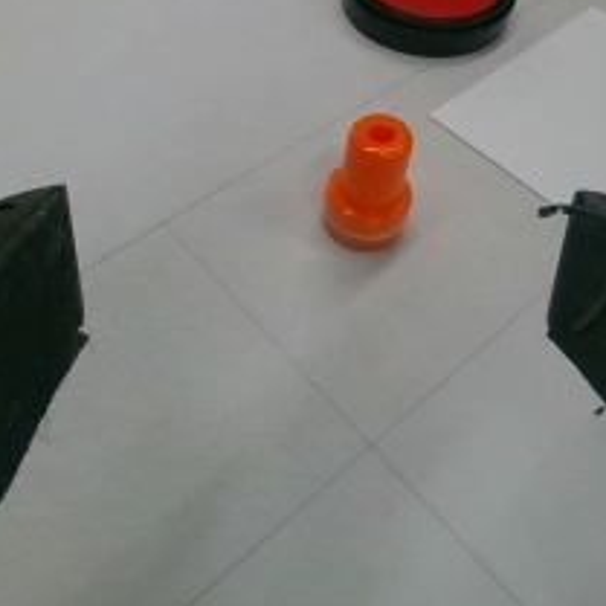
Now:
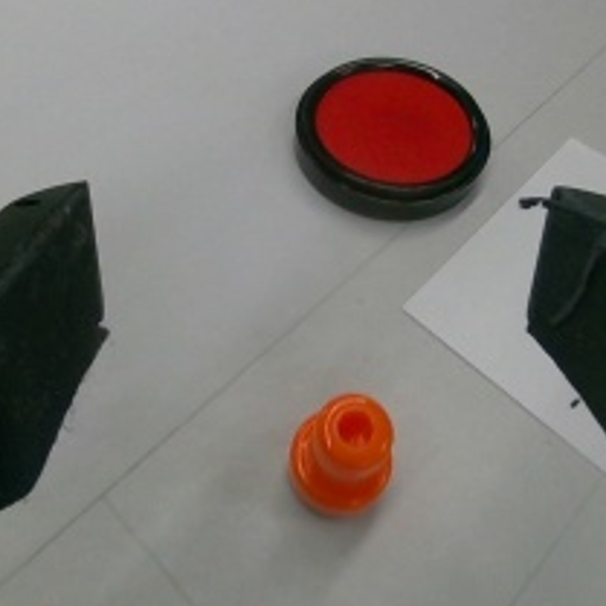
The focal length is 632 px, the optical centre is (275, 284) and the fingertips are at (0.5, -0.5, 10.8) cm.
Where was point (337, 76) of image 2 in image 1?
out of view
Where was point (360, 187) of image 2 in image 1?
[401, 21]
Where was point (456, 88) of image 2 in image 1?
out of view
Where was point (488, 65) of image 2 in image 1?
out of view
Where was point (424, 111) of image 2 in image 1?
out of view
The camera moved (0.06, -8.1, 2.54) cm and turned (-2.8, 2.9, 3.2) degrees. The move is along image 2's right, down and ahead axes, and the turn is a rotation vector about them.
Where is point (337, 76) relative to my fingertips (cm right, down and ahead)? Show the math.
Match in image 1: out of view, so can't triangulate
Depth ≈ 23.1 cm
Right of the camera = (x - centre x) · depth / focal length = (337 - 275) · 23.1 / 632 = 2.3 cm
Down from the camera = (y - centre y) · depth / focal length = (76 - 284) · 23.1 / 632 = -7.6 cm
From the fingertips = (right, down, depth) - fingertips = (2.3, -7.6, 23.1) - (0.5, -0.5, 10.8) = (1.8, -7.1, 12.3) cm
Between the fingers? no
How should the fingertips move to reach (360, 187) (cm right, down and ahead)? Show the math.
Match in image 1: (401, 21)
Lens distortion: small
Without the rotation = (401, 21) rotated by (2.8, -2.9, -3.2) degrees = (355, -20)
Parallax in y = -20 - 187 = -207 px
Pixels from centre = -20 - 284 = -304 px
Depth = (focal length · move down - pixels from centre · move ahead) / parallax = (632 · (-8.1) - (-304) · 2.54) / (-207) = (-5119.2 - (-772.16)) / (-207) = -4347.04 / (-207) = 21.0 cm
Right of the camera = (x - centre x) · depth / focal length = (360 - 275) · 21.0 / 632 = 2.8 cm
Down from the camera = (y - centre y) · depth / focal length = (187 - 284) · 21.0 / 632 = -3.2 cm
From the fingertips = (right, down, depth) - fingertips = (2.8, -3.2, 21.0) - (0.5, -0.5, 10.8) = (2.3, -2.7, 10.2) cm
Between the fingers? no
